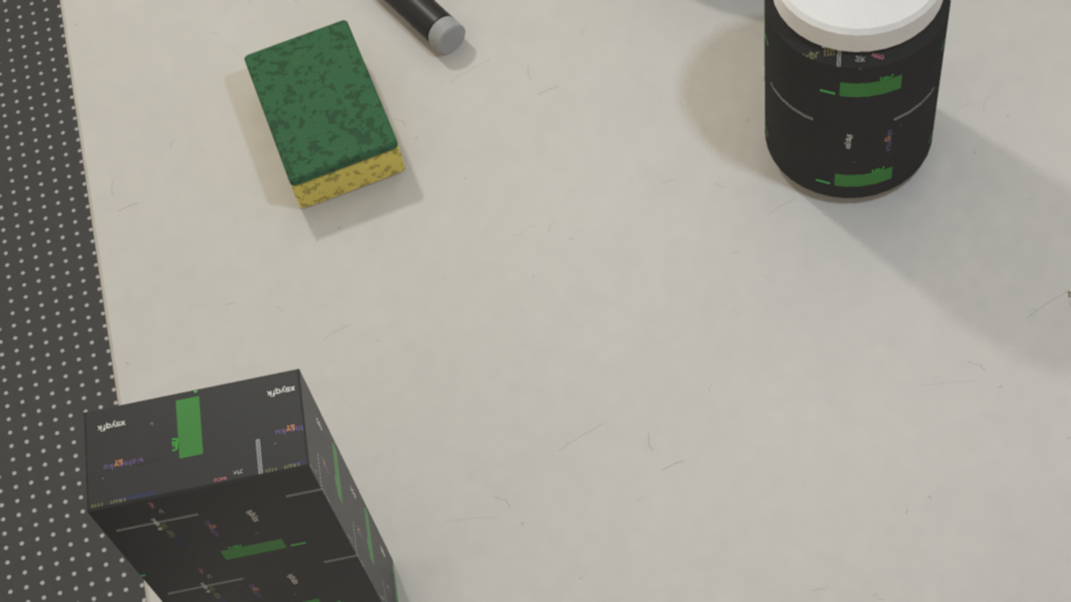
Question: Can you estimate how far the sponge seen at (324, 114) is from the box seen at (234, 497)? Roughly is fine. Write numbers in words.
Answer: Three hundred ten millimetres

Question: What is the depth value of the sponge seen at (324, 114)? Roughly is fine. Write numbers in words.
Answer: Eight hundred seventy millimetres

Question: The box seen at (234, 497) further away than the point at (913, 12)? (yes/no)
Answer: No

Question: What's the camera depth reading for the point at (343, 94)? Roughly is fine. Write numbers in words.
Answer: Eight hundred seventy-six millimetres

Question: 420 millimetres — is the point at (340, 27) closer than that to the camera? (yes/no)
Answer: No

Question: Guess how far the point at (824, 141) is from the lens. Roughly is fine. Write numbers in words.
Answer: Seven hundred ninety-nine millimetres

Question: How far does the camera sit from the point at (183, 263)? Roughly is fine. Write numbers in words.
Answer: Eight hundred sixty-six millimetres

